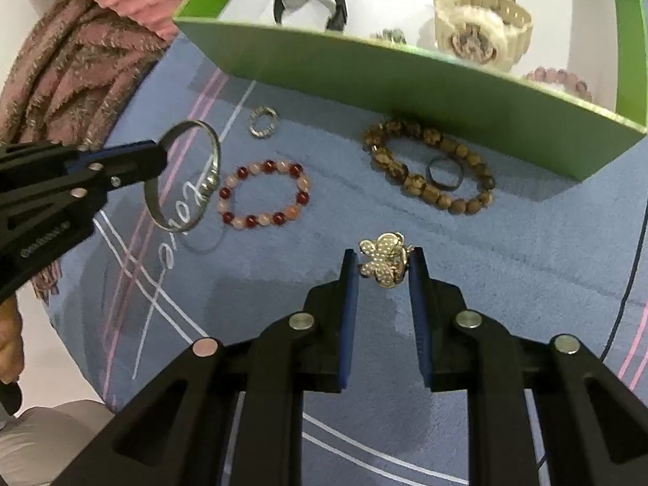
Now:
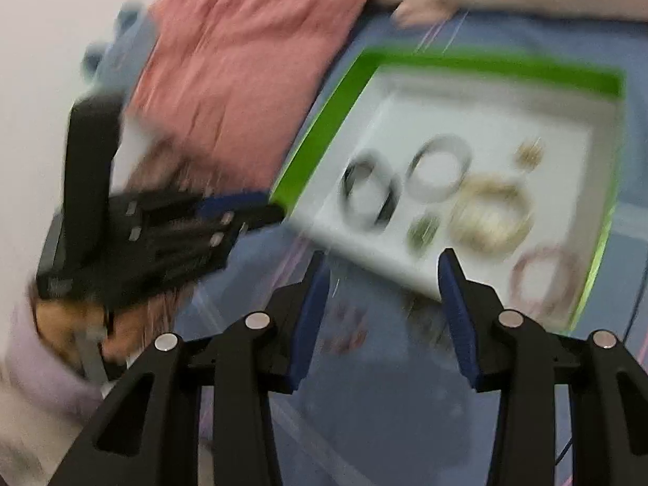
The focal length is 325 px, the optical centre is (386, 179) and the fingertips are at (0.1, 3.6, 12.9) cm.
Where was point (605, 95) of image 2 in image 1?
out of view
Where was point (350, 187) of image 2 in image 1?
[283, 11]
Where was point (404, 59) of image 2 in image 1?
out of view
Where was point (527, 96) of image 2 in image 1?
out of view
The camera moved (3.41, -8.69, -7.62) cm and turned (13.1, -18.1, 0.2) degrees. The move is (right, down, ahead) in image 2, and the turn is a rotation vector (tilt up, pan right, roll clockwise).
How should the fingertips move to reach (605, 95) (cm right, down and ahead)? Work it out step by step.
Same point in image 1: out of view, so can't triangulate
Depth by eye ≈ 23.0 cm
Right of the camera ≈ 19.1 cm
Down from the camera ≈ -7.3 cm
From the fingertips = (right, down, depth) − fingertips = (19.1, -7.3, 23.0) − (0.1, 3.6, 12.9) = (19.0, -10.9, 10.1) cm
Between the fingers? no
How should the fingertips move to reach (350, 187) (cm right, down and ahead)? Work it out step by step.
Same point in image 1: (283, 11)
Lens distortion: too large to triangulate
Depth by eye ≈ 34.7 cm
Right of the camera = (x − centre x) × depth ÷ focal length = (350 − 386) × 34.7 ÷ 325 = -3.8 cm
Down from the camera = (y − centre y) × depth ÷ focal length = (187 − 179) × 34.7 ÷ 325 = 0.9 cm
From the fingertips = (right, down, depth) − fingertips = (-3.8, 0.9, 34.7) − (0.1, 3.6, 12.9) = (-3.9, -2.7, 21.8) cm
Between the fingers? no
